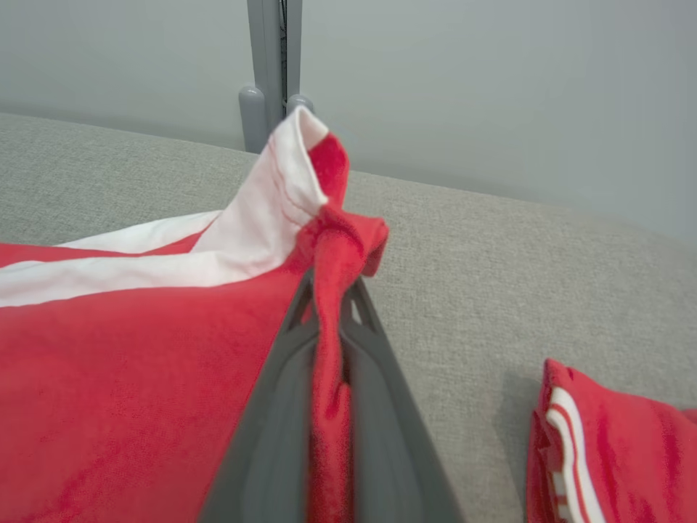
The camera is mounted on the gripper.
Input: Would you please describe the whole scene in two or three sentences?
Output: A dark gripper is pinching a piece of red fabric with white trim, which spreads out to the left over a grey surface. Another piece of red fabric with white stripes lies folded on the right. Behind the surface is a pale wall or panel with a grey vertical post.
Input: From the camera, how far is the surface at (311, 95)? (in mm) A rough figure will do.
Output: roughly 495 millimetres
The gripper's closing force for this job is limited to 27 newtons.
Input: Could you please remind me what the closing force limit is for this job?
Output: The closing force limit is 27 newtons.
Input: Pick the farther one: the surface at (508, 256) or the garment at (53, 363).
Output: the surface at (508, 256)
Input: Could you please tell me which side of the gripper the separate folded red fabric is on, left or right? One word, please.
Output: Right
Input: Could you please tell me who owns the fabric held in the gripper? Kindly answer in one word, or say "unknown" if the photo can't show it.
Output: Unknown
